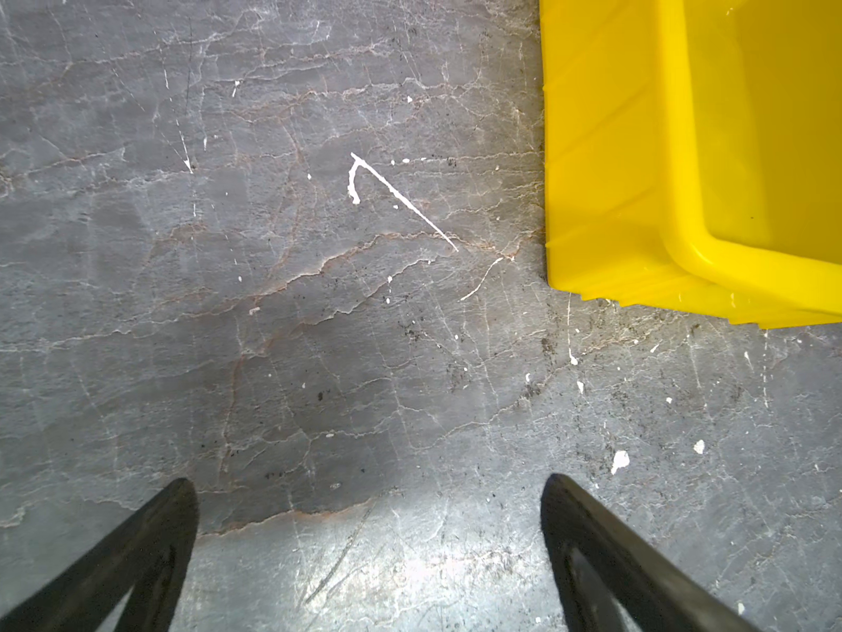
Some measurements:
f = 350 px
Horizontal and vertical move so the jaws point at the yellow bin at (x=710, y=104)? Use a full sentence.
For a straight-on approach to the yellow bin at (x=710, y=104), shift the end effector 231 millimeters to the right and 95 millimeters up.
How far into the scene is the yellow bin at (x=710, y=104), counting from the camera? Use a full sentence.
The range from the camera to the yellow bin at (x=710, y=104) is 236 millimeters.
